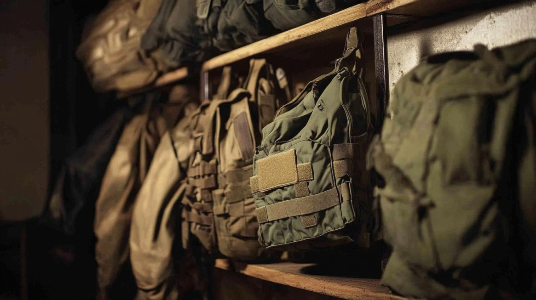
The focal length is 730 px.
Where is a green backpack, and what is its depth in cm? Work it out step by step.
Position in the image: (315, 164)
Edges: (295, 249), (353, 28)
Apparent span = sqrt((353 - 295)^2 + (249 - 28)^2) = 228 px
Actual span: about 52.9 cm
Depth = focal length * actual span / apparent span = 730 * 52.9 / 228 = 169.4 cm
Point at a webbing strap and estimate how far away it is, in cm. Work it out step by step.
Position in the image: (303, 205)
Edges: (257, 217), (350, 193)
Apparent span = sqrt((350 - 257)^2 + (217 - 193)^2) = 96 px
Actual span: about 22.1 cm
Depth = focal length * actual span / apparent span = 730 * 22.1 / 96 = 168.1 cm
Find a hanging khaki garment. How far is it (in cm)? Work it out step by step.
Position in the image: (162, 215)
Edges: (150, 299), (186, 104)
Apparent span = sqrt((186 - 150)^2 + (299 - 104)^2) = 198 px
Actual span: about 61.8 cm
Depth = focal length * actual span / apparent span = 730 * 61.8 / 198 = 227.8 cm
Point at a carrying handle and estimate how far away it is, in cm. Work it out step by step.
Position in the image: (352, 52)
Edges: (353, 71), (354, 27)
Apparent span = sqrt((354 - 353)^2 + (71 - 27)^2) = 44 px
Actual span: about 10.6 cm
Depth = focal length * actual span / apparent span = 730 * 10.6 / 44 = 175.9 cm
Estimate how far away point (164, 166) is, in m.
2.296
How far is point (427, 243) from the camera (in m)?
1.358
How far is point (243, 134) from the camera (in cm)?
200.9
